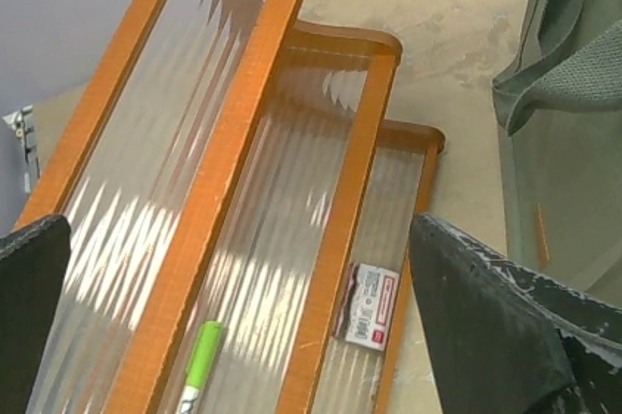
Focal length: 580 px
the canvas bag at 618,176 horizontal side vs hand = right
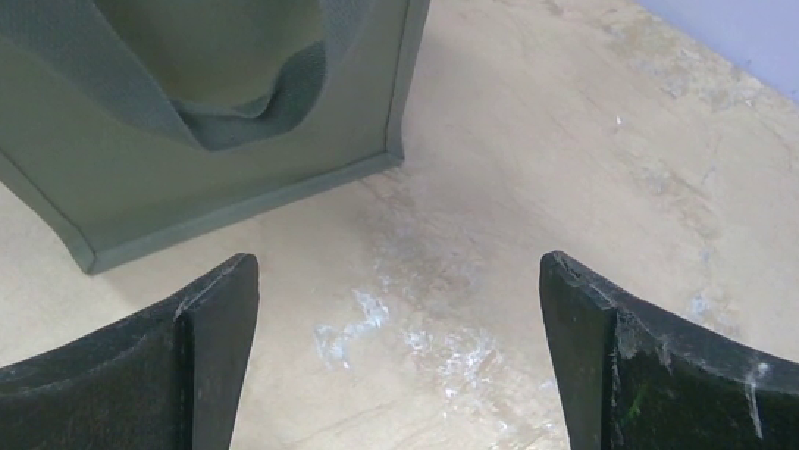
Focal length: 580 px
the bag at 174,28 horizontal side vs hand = left
